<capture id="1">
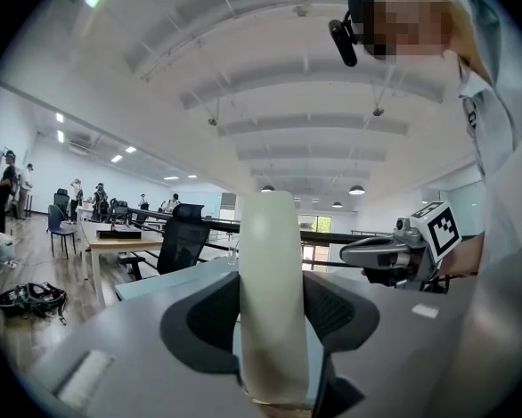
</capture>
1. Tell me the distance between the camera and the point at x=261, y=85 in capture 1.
2.0 m
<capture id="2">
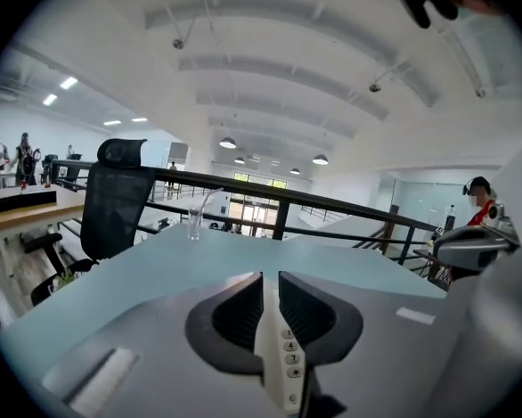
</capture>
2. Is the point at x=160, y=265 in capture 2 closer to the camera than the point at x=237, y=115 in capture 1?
yes
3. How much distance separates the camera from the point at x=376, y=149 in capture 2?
2.8 m
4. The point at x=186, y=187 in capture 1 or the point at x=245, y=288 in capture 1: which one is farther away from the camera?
the point at x=186, y=187 in capture 1
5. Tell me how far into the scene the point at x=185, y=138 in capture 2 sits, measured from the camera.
3.7 m
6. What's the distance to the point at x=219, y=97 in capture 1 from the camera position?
2.3 m
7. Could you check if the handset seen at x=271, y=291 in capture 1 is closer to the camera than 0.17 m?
yes
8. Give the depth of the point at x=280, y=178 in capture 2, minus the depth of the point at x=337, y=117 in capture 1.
3.9 m
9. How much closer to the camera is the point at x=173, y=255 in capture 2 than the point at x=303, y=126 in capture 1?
2.6 m
